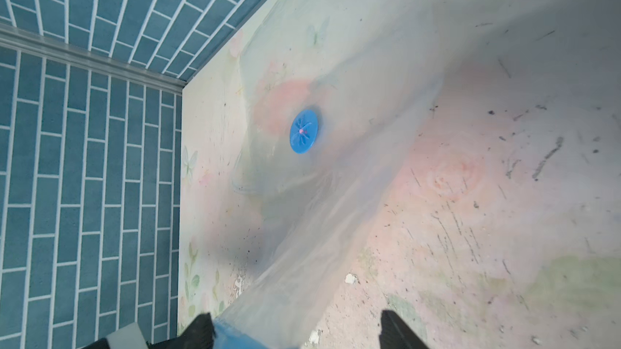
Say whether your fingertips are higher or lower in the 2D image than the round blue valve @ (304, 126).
lower
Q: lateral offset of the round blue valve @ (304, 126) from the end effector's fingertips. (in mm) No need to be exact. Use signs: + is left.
-18
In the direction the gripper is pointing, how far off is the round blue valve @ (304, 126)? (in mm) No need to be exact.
268
